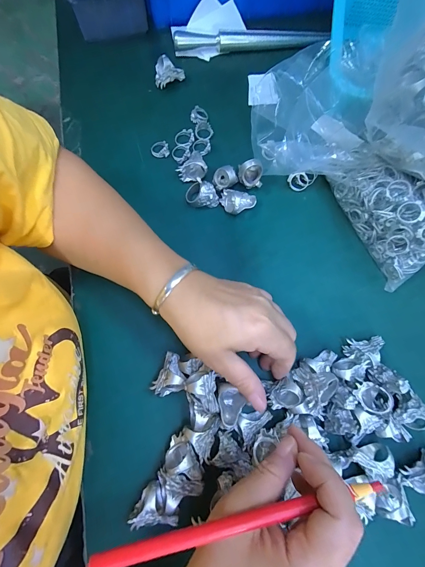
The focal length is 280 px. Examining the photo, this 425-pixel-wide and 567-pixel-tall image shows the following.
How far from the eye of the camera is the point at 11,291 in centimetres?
17.2

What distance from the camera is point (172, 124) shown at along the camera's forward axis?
1.140 feet

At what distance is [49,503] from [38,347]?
0.336ft

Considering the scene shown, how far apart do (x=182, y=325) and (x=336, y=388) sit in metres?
0.15

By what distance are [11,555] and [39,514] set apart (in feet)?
0.07

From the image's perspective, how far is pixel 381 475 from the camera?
0.24 m

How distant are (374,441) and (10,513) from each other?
0.935ft

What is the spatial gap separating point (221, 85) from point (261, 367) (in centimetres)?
36.8

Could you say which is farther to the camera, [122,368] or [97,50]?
[97,50]

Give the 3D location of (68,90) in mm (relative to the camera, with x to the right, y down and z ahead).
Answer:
(-189, -252, 363)

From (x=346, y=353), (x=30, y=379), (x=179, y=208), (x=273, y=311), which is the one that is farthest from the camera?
(x=179, y=208)

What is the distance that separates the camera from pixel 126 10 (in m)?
0.36

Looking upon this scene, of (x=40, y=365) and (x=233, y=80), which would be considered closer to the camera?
(x=40, y=365)

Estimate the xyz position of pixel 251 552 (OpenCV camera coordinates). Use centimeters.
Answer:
(2.2, 14.8, 15.3)

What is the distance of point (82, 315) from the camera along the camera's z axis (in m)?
0.28

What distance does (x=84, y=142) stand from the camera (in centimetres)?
34.5

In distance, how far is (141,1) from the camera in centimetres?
35.2

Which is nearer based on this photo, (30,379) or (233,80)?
(30,379)

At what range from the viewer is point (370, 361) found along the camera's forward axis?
10.39 inches

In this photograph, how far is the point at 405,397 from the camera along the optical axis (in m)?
0.26

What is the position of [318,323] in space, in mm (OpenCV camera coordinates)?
(112, 42, 293)

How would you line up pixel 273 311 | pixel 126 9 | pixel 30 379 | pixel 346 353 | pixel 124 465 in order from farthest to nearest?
pixel 126 9 > pixel 346 353 > pixel 124 465 > pixel 273 311 > pixel 30 379

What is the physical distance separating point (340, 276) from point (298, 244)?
58 mm
